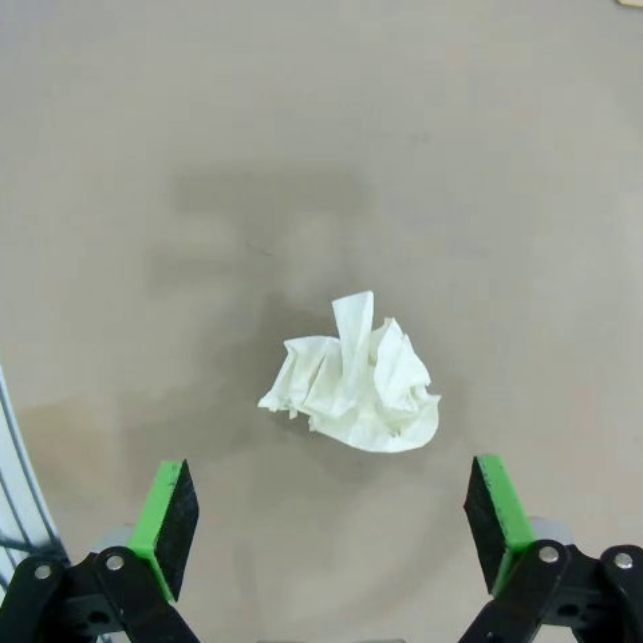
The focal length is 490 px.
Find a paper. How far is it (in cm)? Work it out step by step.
Position in the image: (358, 385)
Edge pixels: (290, 339), (437, 402)
Size in pixels = √((437 − 290)² + (402 − 339)²) = 160 px
True size ≈ 6.5 cm
Distance = focal length × true size / size in pixels = 490 × 6.5 / 160 = 19.9 cm
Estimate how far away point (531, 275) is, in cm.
21.6
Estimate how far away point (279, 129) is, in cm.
19.1
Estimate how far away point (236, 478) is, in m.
0.210
